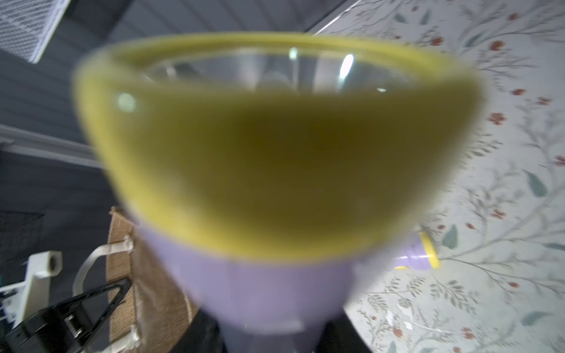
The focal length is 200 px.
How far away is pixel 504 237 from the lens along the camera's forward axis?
257 millimetres

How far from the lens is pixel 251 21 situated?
441 millimetres

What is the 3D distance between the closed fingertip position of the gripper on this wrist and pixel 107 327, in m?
0.323

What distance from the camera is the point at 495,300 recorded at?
25.1 cm

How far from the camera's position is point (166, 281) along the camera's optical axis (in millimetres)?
343

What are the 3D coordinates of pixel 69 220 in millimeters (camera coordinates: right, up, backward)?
(-623, -134, -603)

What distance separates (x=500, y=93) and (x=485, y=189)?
13.1cm

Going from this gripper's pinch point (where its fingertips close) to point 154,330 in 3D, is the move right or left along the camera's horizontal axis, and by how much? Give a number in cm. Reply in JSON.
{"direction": "left", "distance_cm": 17.8}

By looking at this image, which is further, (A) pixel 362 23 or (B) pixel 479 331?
(A) pixel 362 23

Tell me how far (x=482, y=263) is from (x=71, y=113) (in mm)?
921

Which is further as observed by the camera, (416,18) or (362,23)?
(362,23)

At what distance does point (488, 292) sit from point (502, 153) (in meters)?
0.173

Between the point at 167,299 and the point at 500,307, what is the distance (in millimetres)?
470

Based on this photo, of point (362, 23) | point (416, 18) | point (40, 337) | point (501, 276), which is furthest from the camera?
point (362, 23)

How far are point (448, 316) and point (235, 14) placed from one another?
61.2 centimetres

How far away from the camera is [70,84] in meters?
0.474

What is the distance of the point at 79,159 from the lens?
66.9cm

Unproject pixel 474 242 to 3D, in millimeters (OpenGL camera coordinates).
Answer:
(274, -88, -270)

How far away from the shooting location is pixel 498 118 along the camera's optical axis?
27.9 cm

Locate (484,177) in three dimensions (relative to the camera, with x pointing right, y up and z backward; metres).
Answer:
(0.294, -0.006, -0.276)

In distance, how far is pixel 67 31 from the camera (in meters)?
0.382

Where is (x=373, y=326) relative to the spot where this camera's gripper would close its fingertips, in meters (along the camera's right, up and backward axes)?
(0.157, -0.176, -0.217)

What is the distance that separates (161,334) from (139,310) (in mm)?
49

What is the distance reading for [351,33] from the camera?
0.418 m

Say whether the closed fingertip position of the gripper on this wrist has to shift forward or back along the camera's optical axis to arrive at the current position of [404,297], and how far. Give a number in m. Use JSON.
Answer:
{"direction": "forward", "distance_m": 0.203}

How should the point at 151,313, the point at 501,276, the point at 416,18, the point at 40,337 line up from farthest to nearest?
the point at 416,18 > the point at 151,313 > the point at 501,276 > the point at 40,337
